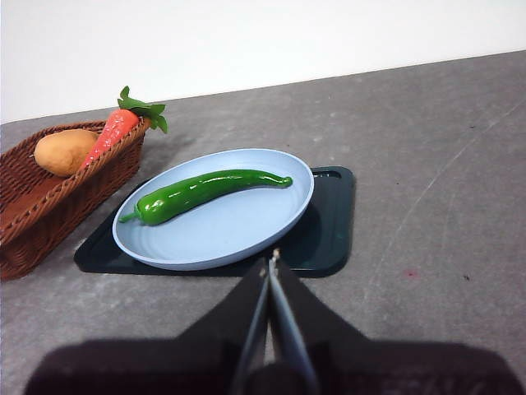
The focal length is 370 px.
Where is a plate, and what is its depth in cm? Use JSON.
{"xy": [233, 226], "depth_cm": 36.1}
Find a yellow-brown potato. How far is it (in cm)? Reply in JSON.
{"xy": [61, 151], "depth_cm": 48.6}
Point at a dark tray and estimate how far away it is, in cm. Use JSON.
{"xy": [315, 247], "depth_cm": 31.5}
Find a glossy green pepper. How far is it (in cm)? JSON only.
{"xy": [174, 199], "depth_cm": 37.9}
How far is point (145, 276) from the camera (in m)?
0.334
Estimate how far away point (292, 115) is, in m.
0.594
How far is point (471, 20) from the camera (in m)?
0.622
